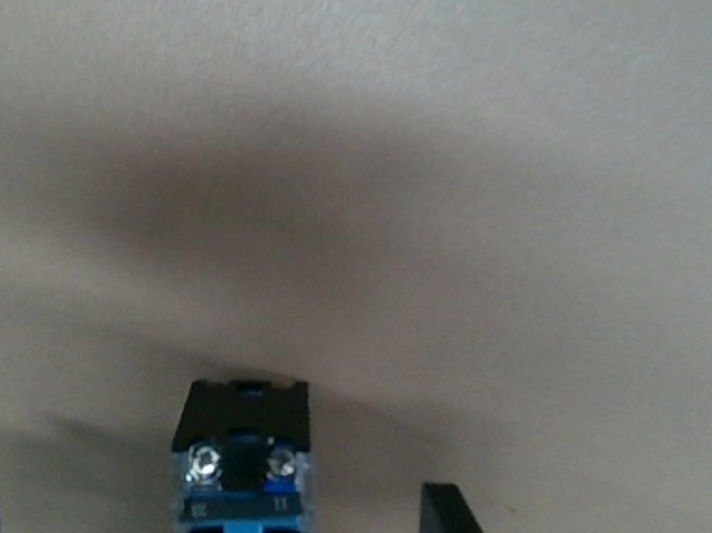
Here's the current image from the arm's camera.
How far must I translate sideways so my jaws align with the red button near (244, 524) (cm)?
It's 0.7 cm to the right.

